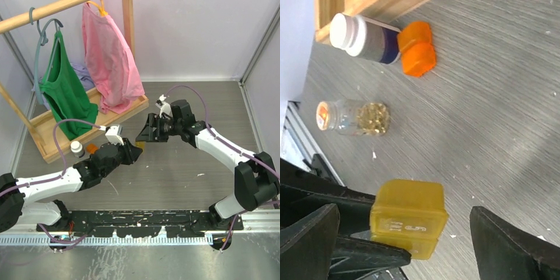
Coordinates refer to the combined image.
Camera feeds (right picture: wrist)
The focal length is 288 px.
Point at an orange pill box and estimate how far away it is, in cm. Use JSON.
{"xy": [418, 48], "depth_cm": 34.1}
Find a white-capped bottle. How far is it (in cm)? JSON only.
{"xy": [364, 36], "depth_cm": 35.0}
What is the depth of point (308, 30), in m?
0.650
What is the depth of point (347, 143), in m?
0.521
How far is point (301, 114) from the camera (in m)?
0.683
